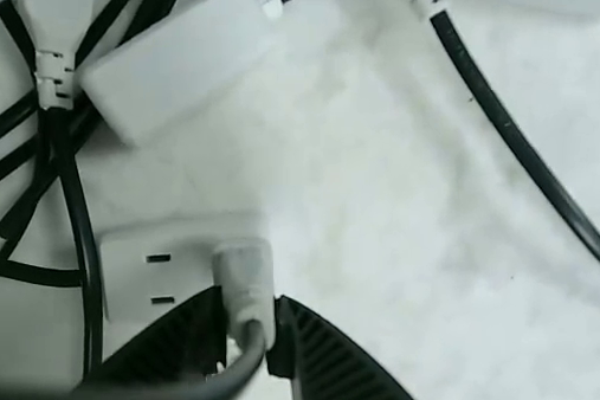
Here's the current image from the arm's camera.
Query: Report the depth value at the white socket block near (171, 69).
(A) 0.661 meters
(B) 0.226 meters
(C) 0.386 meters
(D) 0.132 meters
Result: D
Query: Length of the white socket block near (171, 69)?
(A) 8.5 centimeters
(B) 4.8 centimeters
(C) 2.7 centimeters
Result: B
